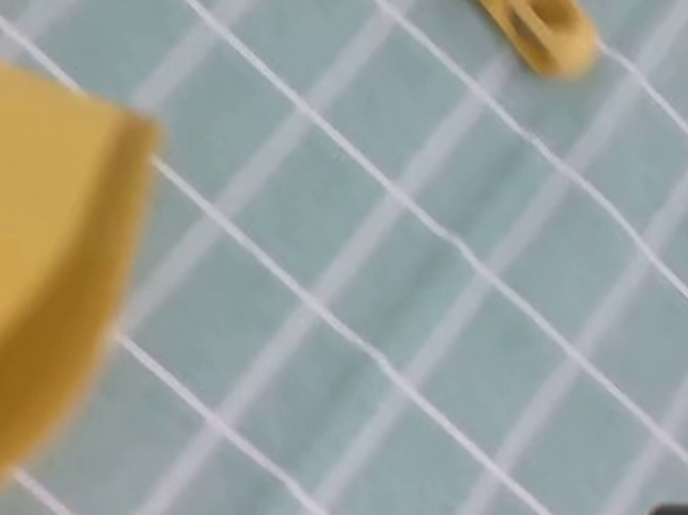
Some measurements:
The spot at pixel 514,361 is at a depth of 17.1 inches.
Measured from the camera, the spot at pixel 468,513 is 16.4 inches away.
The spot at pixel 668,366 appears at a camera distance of 18.0 inches.
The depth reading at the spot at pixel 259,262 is 15.9 inches.
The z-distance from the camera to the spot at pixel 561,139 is 18.0 inches.
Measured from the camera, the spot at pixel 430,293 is 16.7 inches away.
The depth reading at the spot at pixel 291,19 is 16.8 inches.
